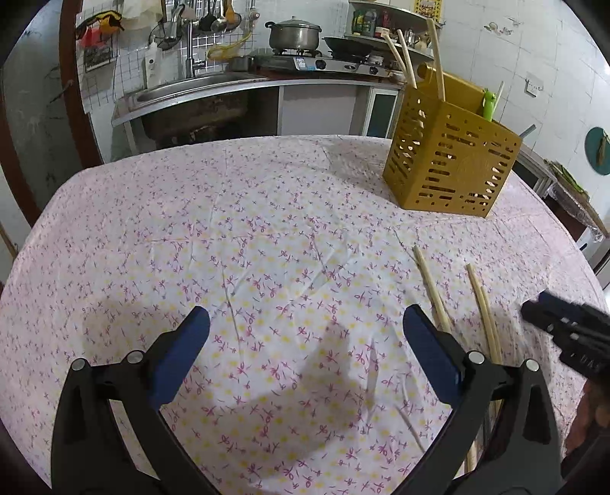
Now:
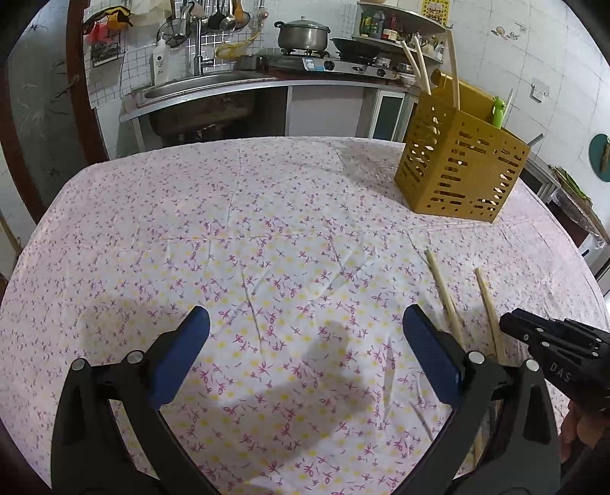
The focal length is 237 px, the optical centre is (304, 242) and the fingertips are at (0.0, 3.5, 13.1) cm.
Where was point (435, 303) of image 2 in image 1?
[423, 302]
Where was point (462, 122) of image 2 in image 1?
[449, 114]
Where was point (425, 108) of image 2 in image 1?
[411, 101]
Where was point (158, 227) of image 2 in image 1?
[143, 229]
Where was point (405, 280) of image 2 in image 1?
[390, 278]
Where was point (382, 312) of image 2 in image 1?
[365, 312]
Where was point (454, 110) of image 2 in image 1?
[439, 101]
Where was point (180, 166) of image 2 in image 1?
[167, 168]
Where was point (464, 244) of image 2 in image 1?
[455, 240]
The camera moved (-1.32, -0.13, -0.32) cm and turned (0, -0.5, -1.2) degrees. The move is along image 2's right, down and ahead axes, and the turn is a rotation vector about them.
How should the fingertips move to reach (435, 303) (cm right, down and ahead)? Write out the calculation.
Same point in image 1: (423, 302)
Lens distortion: too large to triangulate
Estimated depth ≈ 16.7 cm
Right of the camera ≈ 10.7 cm
Down from the camera ≈ 5.0 cm
Offset = (right, down, depth) - fingertips = (10.7, 5.0, 16.7) - (0.0, 3.5, 13.1) = (10.7, 1.5, 3.6) cm
Between the fingers? no
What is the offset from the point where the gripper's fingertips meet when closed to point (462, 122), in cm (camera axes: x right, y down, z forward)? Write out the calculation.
Same point in image 1: (449, 114)
Lens distortion: too large to triangulate
Estimated depth ≈ 16.9 cm
Right of the camera ≈ 15.4 cm
Down from the camera ≈ -11.7 cm
Offset = (right, down, depth) - fingertips = (15.4, -11.7, 16.9) - (0.0, 3.5, 13.1) = (15.4, -15.2, 3.8) cm
Between the fingers? no
